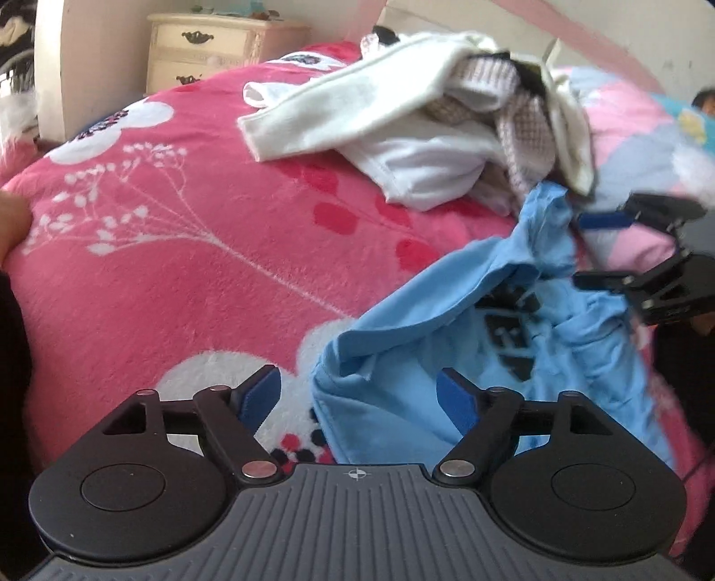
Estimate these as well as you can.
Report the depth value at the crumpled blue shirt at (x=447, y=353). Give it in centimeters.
Maybe 23.2 centimeters.
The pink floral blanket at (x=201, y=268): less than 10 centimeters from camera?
No.
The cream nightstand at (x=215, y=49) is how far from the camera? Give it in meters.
It's roughly 0.851 meters from the lens.
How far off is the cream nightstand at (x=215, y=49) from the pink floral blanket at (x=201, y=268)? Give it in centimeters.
Looks like 111.8 centimeters.
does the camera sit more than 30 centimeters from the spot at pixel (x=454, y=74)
Yes.
